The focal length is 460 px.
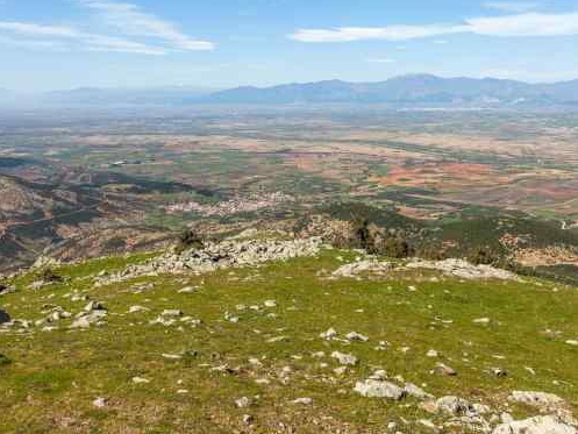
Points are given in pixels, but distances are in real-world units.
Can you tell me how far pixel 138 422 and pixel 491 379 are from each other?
13872 mm

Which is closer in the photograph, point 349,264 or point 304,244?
point 349,264

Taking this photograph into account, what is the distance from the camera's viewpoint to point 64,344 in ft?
69.4

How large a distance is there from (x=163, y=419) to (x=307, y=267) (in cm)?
2882

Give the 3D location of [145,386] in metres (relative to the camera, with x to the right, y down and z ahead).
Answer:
(-4.91, 5.96, 16.58)

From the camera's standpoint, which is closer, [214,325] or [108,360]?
[108,360]

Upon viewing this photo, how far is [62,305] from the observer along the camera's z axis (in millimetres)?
31197

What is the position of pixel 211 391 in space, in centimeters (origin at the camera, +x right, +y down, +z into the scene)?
(-263, 607, 1624)

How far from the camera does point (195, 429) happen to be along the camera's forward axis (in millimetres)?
13670

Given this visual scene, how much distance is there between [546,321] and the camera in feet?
96.4

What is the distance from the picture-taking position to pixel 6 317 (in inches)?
1015

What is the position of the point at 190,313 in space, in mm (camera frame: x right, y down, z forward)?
(-5675, 5717, 27581)

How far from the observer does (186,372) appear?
17.9m

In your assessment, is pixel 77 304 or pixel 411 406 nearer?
pixel 411 406

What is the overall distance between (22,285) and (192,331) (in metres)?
25.5

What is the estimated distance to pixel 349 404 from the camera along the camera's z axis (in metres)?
15.4

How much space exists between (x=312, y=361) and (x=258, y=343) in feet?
11.1

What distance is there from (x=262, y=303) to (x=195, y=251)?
1978 centimetres

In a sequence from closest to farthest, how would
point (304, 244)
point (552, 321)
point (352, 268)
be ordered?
point (552, 321)
point (352, 268)
point (304, 244)

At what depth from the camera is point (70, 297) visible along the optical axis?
33.9 m

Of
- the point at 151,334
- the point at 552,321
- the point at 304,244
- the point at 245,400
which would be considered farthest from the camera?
the point at 304,244

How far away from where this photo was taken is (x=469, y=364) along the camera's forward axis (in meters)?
20.6

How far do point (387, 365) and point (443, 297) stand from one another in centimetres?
1633
